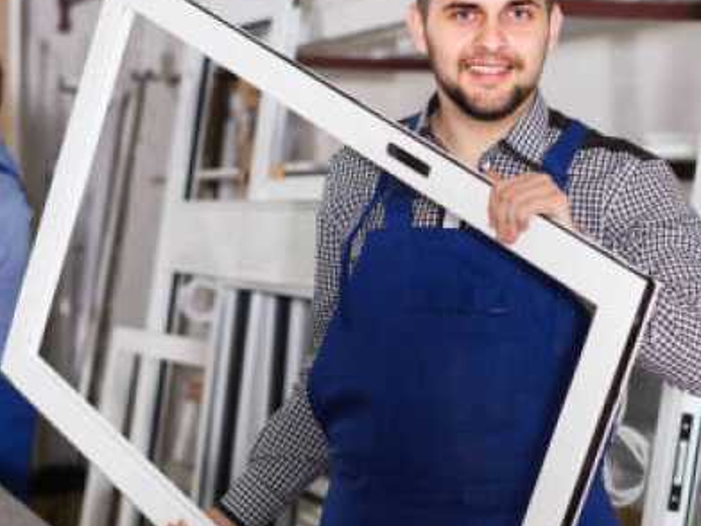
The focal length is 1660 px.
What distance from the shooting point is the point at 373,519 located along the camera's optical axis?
192 cm

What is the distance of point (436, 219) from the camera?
1.97 metres

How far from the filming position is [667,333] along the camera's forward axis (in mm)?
1794

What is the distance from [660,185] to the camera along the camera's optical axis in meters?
1.87

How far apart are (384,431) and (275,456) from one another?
25 cm

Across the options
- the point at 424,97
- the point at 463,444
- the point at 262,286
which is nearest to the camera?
the point at 463,444

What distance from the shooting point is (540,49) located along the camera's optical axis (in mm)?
1916

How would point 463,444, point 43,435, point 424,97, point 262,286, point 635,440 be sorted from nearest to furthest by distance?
point 463,444
point 635,440
point 262,286
point 424,97
point 43,435

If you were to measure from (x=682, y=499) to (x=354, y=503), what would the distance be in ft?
2.42

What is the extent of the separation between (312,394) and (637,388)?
1.24m

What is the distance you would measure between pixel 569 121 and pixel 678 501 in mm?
768

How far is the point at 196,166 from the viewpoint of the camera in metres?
4.63

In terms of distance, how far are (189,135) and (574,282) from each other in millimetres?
3160

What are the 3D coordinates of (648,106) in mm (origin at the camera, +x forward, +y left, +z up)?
(3922, -692, 363)

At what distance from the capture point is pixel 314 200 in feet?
12.2

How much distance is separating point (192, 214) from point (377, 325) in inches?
95.3

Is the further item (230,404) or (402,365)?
(230,404)

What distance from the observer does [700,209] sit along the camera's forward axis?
2.52m

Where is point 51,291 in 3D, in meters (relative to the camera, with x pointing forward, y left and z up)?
(2.24, 0.41, -0.04)

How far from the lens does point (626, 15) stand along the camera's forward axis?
3052 millimetres

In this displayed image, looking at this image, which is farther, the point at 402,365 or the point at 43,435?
the point at 43,435

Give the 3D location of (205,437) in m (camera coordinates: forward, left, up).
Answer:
(4.01, 0.35, -0.42)
